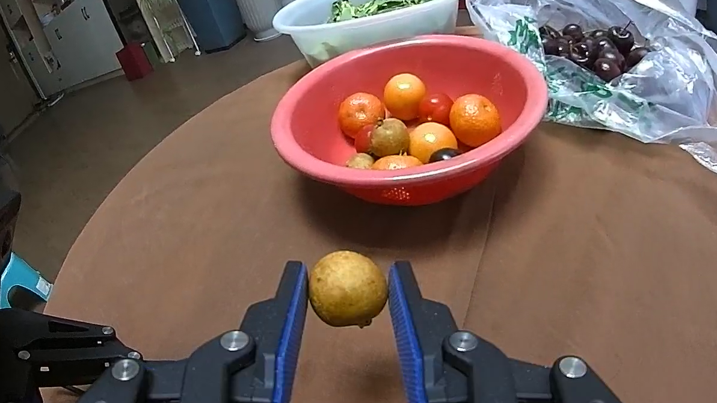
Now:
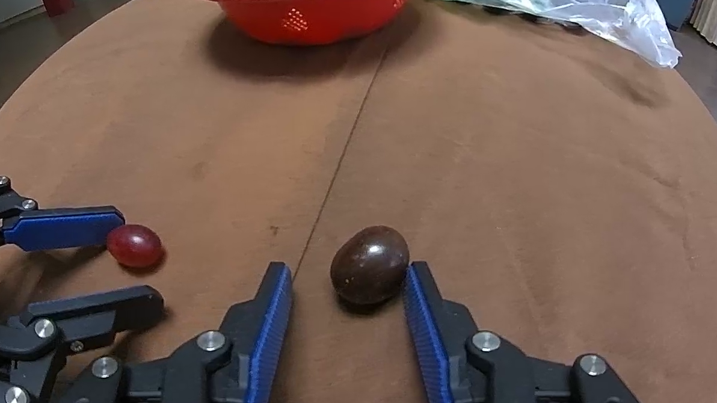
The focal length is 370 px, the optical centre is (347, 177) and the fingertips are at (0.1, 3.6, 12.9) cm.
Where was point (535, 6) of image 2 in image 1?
[643, 132]
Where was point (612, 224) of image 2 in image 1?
out of view
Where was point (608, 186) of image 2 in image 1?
[701, 364]
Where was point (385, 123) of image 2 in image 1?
[496, 318]
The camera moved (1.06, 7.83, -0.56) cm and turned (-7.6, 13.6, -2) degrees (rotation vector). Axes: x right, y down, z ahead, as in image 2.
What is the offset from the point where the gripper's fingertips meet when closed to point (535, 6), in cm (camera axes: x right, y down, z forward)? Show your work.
Match in image 1: (643, 132)
Lens distortion: too large to triangulate
Estimated depth ≈ 23.6 cm
Right of the camera ≈ 14.5 cm
Down from the camera ≈ -13.2 cm
From the fingertips = (right, down, depth) - fingertips = (14.5, -13.2, 23.6) - (0.1, 3.6, 12.9) = (14.4, -16.8, 10.7) cm
Would closing now pinch that exact spot? no
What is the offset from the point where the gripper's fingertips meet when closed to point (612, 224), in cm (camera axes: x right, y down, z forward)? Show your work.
Match in image 1: out of view, so can't triangulate
Estimated depth ≈ 14.2 cm
Right of the camera ≈ 12.7 cm
Down from the camera ≈ 2.2 cm
From the fingertips = (right, down, depth) - fingertips = (12.7, 2.2, 14.2) - (0.1, 3.6, 12.9) = (12.6, -1.4, 1.3) cm
Would closing now pinch that exact spot? no
